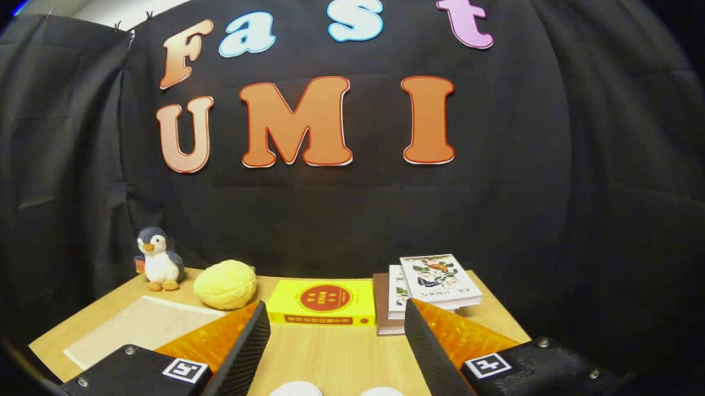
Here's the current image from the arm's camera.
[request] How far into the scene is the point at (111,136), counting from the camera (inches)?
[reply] roughly 32.7 in
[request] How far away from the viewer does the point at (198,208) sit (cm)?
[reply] roughly 91.1 cm
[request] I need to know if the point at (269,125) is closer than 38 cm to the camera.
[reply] no
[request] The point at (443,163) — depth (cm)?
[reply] roughly 79.8 cm
